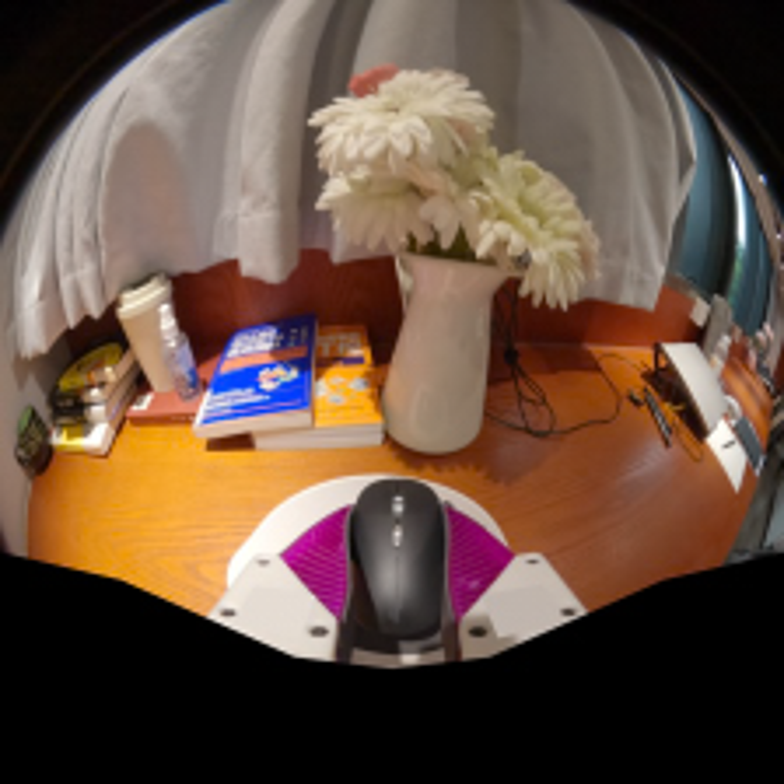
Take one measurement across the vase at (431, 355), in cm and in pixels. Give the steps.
Physical size ≈ 9.0 cm
Edge pixels: (397, 350), (484, 363)
Size in pixels = √((484 - 397)² + (363 - 350)²) = 88 px
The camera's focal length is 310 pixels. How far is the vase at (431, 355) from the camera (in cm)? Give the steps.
Depth = focal length × physical size / size in pixels = 310 × 9.0 / 88 = 31.7 cm
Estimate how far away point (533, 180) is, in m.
0.17
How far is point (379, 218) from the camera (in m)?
0.19
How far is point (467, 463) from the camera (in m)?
0.34
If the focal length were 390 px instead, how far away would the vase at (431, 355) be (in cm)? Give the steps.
Depth = focal length × physical size / size in pixels = 390 × 9.0 / 88 = 39.9 cm
